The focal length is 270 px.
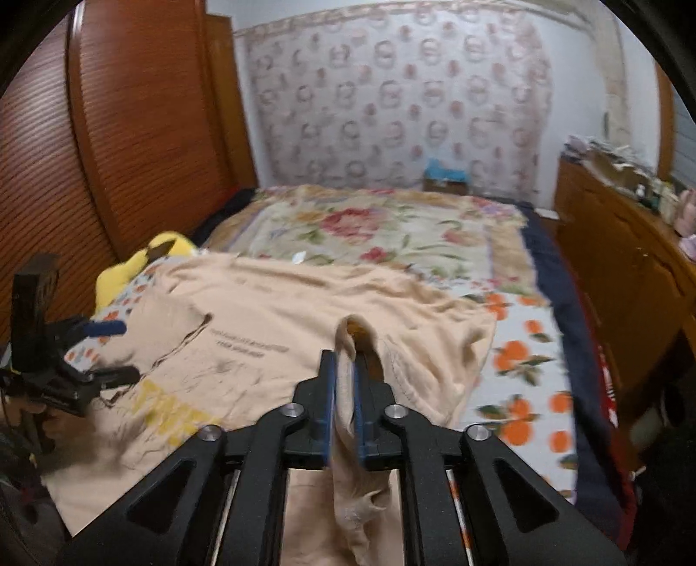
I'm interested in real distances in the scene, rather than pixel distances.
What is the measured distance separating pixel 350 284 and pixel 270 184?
86.95 inches

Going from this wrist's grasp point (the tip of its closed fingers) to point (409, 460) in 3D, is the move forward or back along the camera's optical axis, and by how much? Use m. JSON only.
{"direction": "back", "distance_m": 0.074}

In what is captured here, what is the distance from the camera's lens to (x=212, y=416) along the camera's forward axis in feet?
0.651

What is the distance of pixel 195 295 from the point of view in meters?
0.340

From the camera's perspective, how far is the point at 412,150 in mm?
1689

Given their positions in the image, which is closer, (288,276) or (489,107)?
(288,276)

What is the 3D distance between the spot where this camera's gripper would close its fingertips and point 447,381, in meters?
0.105

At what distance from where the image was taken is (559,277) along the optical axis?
65.6cm

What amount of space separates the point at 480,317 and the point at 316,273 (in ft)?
0.659

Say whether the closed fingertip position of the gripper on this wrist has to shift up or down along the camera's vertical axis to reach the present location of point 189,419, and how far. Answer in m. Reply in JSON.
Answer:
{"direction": "down", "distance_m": 0.082}

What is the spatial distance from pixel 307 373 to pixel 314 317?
68 millimetres

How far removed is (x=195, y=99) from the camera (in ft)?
2.832

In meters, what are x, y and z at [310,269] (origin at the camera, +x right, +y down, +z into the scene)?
(-0.038, -0.025, 0.342)

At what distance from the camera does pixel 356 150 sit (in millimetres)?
1815

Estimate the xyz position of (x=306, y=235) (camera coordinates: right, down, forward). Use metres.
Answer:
(-0.131, -0.205, 1.020)

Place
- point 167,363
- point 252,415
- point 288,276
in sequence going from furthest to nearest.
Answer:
point 288,276 → point 167,363 → point 252,415

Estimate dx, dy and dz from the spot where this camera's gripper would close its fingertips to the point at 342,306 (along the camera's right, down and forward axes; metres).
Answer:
(0.001, -0.017, 0.159)

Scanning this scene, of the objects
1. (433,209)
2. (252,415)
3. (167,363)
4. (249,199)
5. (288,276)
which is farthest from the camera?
(249,199)

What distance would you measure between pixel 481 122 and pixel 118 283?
6.806 feet

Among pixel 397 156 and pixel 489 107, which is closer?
pixel 489 107

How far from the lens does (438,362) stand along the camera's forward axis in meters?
0.201

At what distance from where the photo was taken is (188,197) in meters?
0.995

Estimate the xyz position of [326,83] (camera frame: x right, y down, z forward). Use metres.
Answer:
(-0.103, -1.484, 1.527)

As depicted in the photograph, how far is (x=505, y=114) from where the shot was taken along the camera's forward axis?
1.256 m

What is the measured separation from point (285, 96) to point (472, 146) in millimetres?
1441

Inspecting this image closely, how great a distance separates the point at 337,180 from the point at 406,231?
4.108 feet

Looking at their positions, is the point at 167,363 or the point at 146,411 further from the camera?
the point at 167,363
